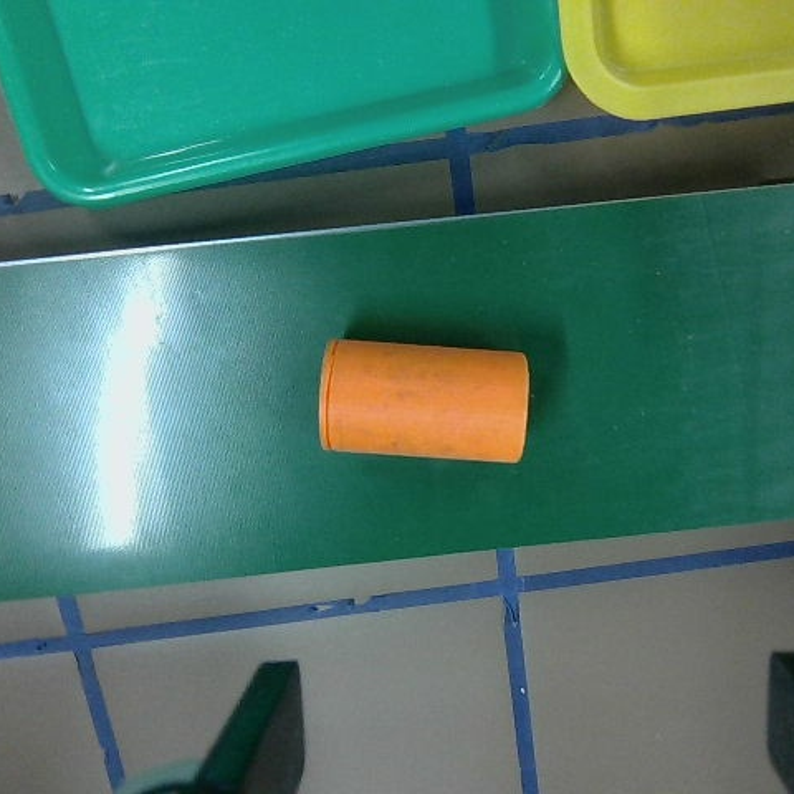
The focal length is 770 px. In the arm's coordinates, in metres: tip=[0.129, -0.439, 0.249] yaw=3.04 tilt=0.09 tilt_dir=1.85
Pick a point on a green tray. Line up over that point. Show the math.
Green tray: at (141, 98)
Going straight down, the gripper lands at: (490, 464)
Gap right in the image ≈ -0.158 m
Gap up in the image ≈ 0.159 m
Image right, in the arm's axes = (cos(yaw), sin(yaw)) = (cos(3.04), sin(3.04)) = (-0.995, 0.101)
Image up, in the arm's axes = (-sin(yaw), cos(yaw)) = (-0.101, -0.995)
Move = gap right × image right + gap up × image up = -0.158 × (-0.995, 0.101) + 0.159 × (-0.101, -0.995) = (0.141, -0.174) m
Target = tip + move = (0.129, -0.439) + (0.141, -0.174) = (0.270, -0.613) m
Distance to move = √(0.141² + (-0.174)²) = 0.224 m
Already lined up (within 0.02 m)? 0.224 ≥ 0.02, so no
